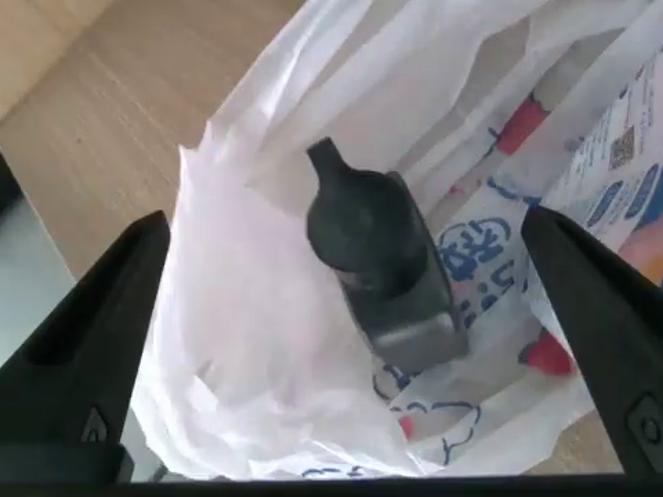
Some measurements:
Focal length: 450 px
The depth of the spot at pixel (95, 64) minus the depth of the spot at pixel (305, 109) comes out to 0.158 m.
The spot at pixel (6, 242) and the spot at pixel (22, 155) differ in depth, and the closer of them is the spot at pixel (22, 155).
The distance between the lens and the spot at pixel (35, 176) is 0.380 m.
